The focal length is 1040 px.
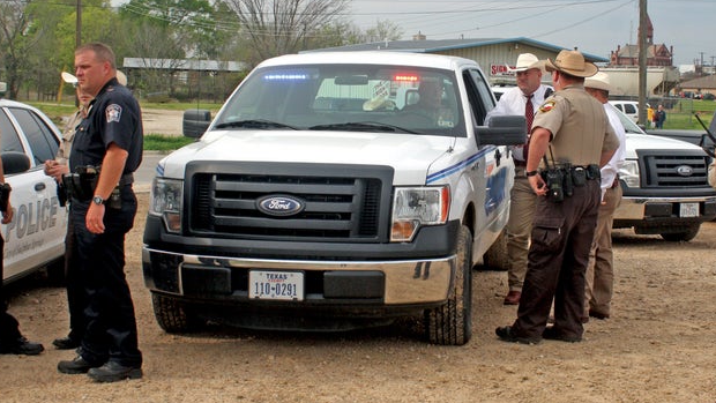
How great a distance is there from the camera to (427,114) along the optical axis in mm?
7130

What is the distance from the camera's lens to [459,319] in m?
6.48

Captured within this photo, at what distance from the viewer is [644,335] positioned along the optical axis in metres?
7.16

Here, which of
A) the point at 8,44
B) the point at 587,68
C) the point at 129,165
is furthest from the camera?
the point at 8,44

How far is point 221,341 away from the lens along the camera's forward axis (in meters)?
6.62

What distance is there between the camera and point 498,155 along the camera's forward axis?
800 cm

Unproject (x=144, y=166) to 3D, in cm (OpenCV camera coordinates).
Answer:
(-466, -76, 2290)

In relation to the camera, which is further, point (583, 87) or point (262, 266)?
point (583, 87)

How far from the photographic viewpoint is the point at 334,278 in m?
5.83

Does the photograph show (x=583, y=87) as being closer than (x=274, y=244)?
No

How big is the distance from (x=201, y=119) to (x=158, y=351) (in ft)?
5.60

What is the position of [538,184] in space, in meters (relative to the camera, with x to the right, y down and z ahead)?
(1.13, -0.11, 6.54)

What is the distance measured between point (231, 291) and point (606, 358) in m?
2.36

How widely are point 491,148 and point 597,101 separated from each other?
927 mm

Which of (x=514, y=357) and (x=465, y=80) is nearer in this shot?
(x=514, y=357)

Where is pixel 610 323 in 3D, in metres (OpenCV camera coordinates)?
(1.84, 0.89, 7.56)

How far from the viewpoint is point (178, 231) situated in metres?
6.12

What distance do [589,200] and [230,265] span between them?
2.40 m

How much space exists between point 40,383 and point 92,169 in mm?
1203

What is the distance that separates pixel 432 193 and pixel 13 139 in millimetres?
3426

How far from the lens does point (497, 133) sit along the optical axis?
6.76 m

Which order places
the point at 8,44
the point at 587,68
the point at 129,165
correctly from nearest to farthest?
the point at 129,165, the point at 587,68, the point at 8,44

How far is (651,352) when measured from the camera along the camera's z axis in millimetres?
6615
